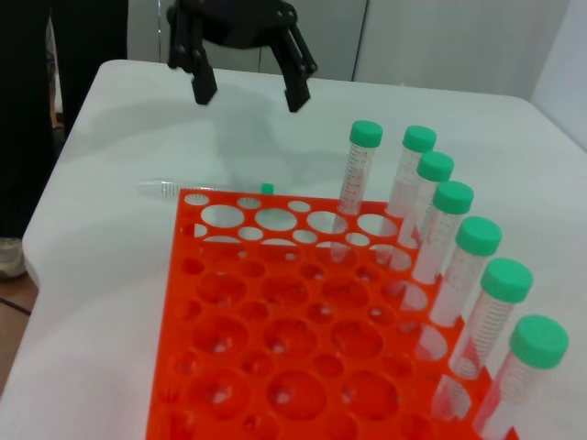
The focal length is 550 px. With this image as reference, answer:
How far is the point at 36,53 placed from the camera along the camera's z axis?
1162mm

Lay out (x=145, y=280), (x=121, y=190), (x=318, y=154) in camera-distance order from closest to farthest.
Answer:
(x=145, y=280), (x=121, y=190), (x=318, y=154)

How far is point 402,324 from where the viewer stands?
0.327 m

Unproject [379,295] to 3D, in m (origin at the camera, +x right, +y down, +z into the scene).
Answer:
(0.049, 0.046, 0.345)

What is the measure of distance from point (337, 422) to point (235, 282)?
0.361 ft

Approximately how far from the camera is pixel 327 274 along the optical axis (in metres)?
0.354

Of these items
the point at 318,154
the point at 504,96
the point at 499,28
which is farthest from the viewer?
the point at 499,28

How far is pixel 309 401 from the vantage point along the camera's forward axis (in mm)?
275

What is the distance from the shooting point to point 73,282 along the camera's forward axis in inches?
15.32

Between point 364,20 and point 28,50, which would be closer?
point 28,50

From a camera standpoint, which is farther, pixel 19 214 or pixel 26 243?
pixel 19 214

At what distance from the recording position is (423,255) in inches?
13.61

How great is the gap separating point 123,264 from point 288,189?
0.607 feet

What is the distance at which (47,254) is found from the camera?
1.339 feet

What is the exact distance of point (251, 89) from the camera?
2.377 ft

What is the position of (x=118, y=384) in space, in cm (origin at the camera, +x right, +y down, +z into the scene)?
(-10.6, 9.6, 32.9)

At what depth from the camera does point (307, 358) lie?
287mm

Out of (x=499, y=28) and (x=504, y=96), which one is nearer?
(x=504, y=96)

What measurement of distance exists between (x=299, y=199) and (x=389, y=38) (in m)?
1.365

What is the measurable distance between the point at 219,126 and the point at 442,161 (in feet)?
1.105

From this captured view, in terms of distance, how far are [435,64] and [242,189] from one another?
1.017 m

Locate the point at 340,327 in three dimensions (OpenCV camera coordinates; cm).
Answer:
(2.4, 6.1, 32.1)

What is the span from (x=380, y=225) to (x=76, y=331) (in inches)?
8.70
